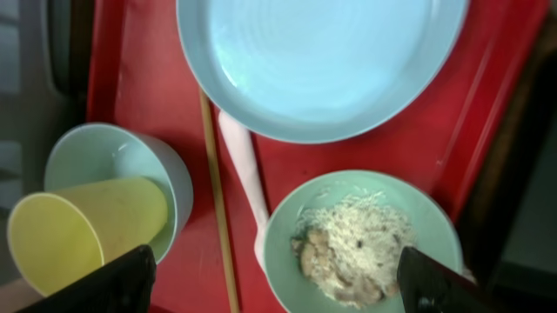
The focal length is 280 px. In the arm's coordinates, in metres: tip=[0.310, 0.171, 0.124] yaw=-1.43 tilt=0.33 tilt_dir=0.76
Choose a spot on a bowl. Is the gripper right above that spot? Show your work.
Bowl: at (300, 296)
Going straight down, the gripper lands at: (306, 183)
Error right in the picture: about -0.002 m
Error up in the picture: about -0.087 m
Picture right, in the arm's axes = (cos(yaw), sin(yaw)) = (cos(-1.43), sin(-1.43)) = (0.140, -0.990)
Picture up, in the arm's axes = (-sin(yaw), cos(yaw)) = (0.990, 0.140)
Move = error right * picture right + error up * picture up = -0.002 * (0.140, -0.990) + (-0.087) * (0.990, 0.140) = (-0.086, -0.010) m
Target = tip + move = (0.310, 0.171) + (-0.086, -0.010) = (0.224, 0.161) m
Distance to move = sqrt((-0.086)^2 + (-0.010)^2) = 0.087 m
Lined up (within 0.02 m)? 0.087 >= 0.02, so no
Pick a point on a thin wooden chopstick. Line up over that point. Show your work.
Thin wooden chopstick: at (205, 107)
Going straight down, the gripper lands at: (306, 183)
Error right in the picture: about -0.083 m
Error up in the picture: about 0.052 m
Picture right, in the arm's axes = (cos(yaw), sin(yaw)) = (cos(-1.43), sin(-1.43)) = (0.140, -0.990)
Picture up, in the arm's axes = (-sin(yaw), cos(yaw)) = (0.990, 0.140)
Move = error right * picture right + error up * picture up = -0.083 * (0.140, -0.990) + 0.052 * (0.990, 0.140) = (0.040, 0.089) m
Target = tip + move = (0.310, 0.171) + (0.040, 0.089) = (0.350, 0.260) m
Distance to move = sqrt(0.040^2 + 0.089^2) = 0.098 m
Already lined up (within 0.02 m)? 0.098 >= 0.02, so no
